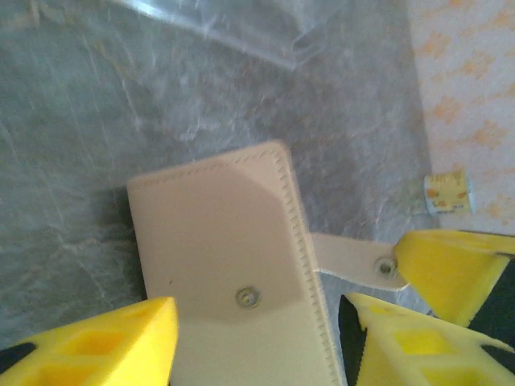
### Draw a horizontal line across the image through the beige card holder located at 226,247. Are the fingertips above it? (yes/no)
no

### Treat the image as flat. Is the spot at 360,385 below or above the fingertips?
below

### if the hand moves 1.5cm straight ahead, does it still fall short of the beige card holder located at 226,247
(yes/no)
yes

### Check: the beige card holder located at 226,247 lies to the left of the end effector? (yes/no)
yes

